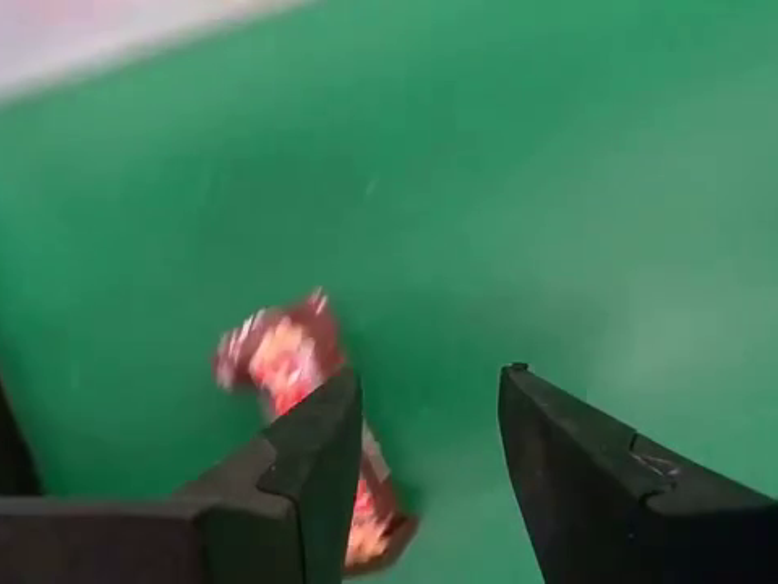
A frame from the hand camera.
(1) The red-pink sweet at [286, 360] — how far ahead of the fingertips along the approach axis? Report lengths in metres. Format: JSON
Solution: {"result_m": 0.055}
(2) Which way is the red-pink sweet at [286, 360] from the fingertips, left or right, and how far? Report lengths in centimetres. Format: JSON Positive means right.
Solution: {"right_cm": -4.2}
